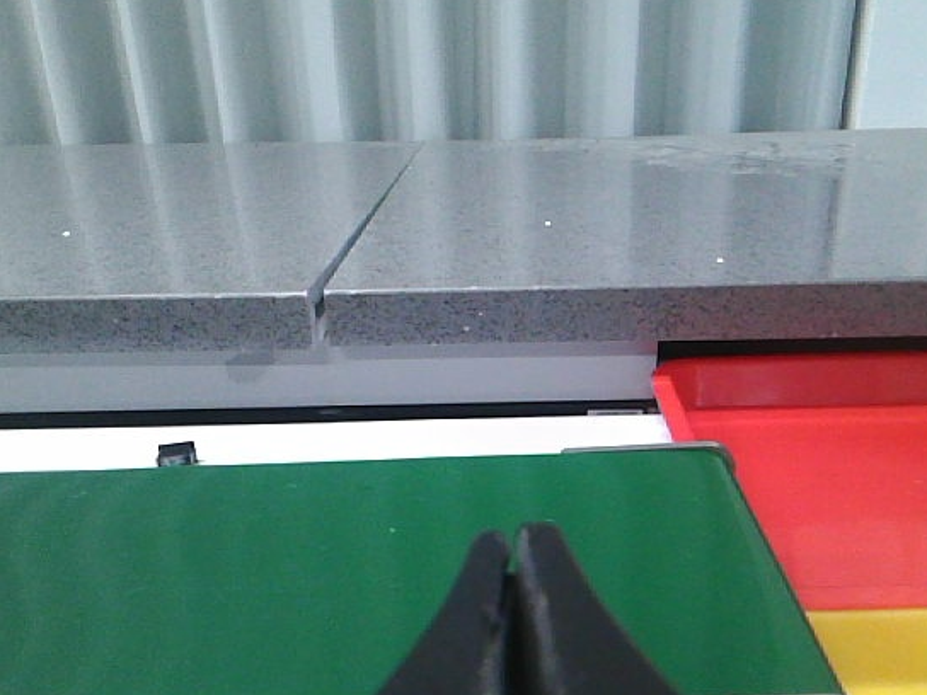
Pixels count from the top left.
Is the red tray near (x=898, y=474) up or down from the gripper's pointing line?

down

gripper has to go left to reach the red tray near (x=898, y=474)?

no

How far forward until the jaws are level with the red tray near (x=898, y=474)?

roughly 0.340 m

